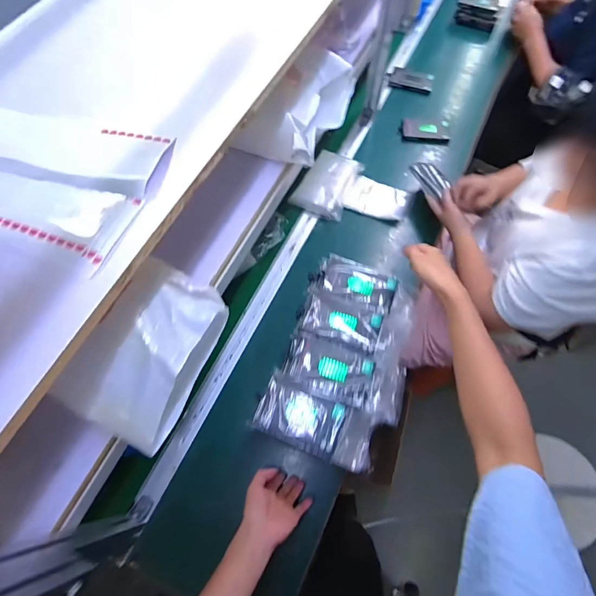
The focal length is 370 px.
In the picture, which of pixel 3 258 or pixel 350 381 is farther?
pixel 350 381

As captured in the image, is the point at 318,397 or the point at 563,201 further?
the point at 563,201

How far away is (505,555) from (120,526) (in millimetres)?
581

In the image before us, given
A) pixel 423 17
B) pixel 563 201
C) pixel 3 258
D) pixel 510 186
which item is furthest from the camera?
pixel 423 17

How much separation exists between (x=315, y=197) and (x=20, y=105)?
2.057 ft

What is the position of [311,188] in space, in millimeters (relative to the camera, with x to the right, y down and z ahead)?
(36, -290, 975)

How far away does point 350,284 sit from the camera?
67.4 centimetres

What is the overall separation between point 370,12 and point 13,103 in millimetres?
765

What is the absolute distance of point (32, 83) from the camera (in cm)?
49.2

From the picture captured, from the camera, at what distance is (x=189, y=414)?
755mm

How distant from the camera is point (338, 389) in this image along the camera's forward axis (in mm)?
595

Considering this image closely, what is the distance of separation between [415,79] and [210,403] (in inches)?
42.70

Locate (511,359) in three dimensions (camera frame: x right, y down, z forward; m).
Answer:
(0.570, 0.164, 0.987)

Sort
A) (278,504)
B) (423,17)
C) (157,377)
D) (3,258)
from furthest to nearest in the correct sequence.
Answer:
(423,17) > (278,504) > (157,377) > (3,258)

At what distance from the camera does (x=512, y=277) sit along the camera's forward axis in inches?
29.04

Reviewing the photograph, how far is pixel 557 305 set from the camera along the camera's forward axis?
72.4 cm

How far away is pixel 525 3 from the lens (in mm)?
1113

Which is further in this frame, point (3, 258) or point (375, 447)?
point (375, 447)

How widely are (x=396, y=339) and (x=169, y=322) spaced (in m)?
0.392

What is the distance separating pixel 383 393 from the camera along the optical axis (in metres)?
0.605

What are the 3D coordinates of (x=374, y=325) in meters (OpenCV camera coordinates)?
(0.132, 0.047, 0.637)

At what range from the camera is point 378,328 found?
2.103ft

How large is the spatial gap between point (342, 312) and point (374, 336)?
0.068m
